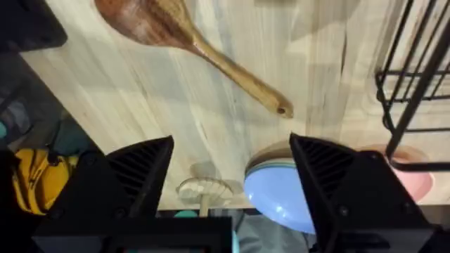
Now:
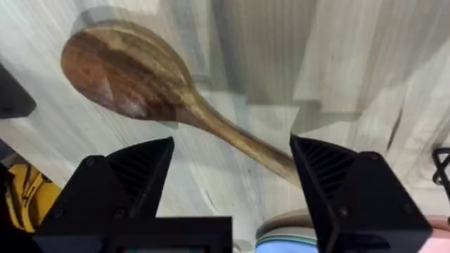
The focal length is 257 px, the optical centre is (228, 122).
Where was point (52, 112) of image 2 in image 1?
[79, 45]
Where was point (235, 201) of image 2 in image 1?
[225, 134]
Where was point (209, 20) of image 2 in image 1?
out of view
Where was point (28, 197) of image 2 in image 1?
[34, 180]
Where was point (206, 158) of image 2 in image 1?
[200, 88]
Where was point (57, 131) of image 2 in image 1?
[81, 64]
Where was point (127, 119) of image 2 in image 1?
[138, 48]
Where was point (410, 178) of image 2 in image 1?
[363, 105]
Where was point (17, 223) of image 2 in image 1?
[23, 205]
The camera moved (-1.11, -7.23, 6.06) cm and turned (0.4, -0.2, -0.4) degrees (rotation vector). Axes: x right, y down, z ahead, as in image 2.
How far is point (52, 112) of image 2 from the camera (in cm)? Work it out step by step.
Same point in image 1: (79, 45)
Lens distortion: small
With the camera's turn undone = (79, 45) rotated by (-0.4, 0.2, 0.4) degrees = (81, 46)
Shift in y = 46 − 112 = -66 px
Pixels from centre = 46 − 122 = -76 px
Depth = (focal length × move down − pixels from centre × move ahead) ÷ shift = (257 × (-7.23) − (-76) × 6.06) ÷ (-66) = (-1858.11 − (-460.56)) ÷ (-66) = -1397.55 ÷ (-66) = 21.2 cm
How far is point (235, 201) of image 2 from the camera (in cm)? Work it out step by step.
Same point in image 1: (225, 134)
Lens distortion: small
With the camera's turn undone = (225, 134) rotated by (-0.4, 0.2, 0.4) degrees = (226, 136)
Shift in y = 136 − 201 = -65 px
Pixels from centre = 136 − 122 = 14 px
Depth = (focal length × move down − pixels from centre × move ahead) ÷ shift = (257 × (-7.23) − 14 × 6.06) ÷ (-65) = (-1858.11 − 84.84) ÷ (-65) = -1942.95 ÷ (-65) = 29.9 cm
